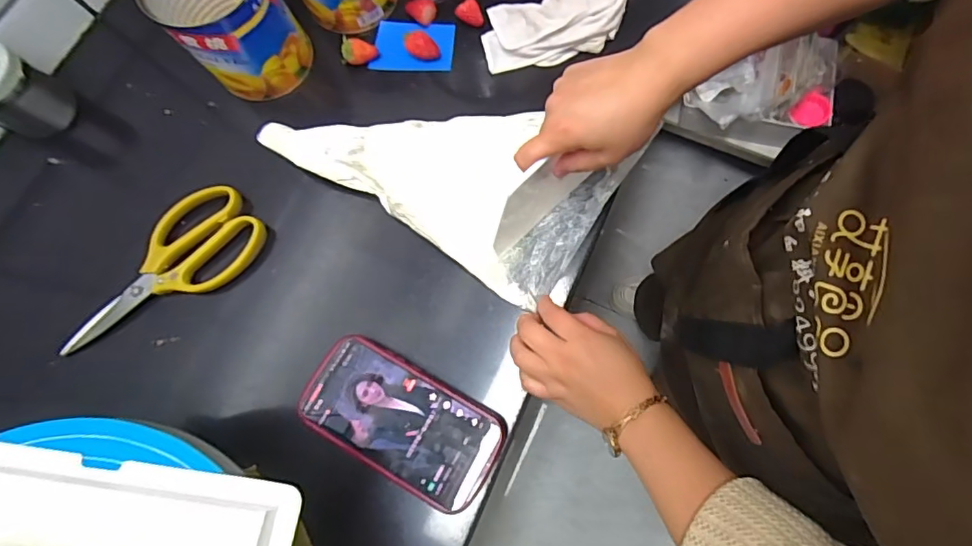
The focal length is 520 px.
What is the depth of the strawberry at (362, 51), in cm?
54.1
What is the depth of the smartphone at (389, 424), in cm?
43.8
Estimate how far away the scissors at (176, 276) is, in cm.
47.6
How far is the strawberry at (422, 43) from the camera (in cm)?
54.4
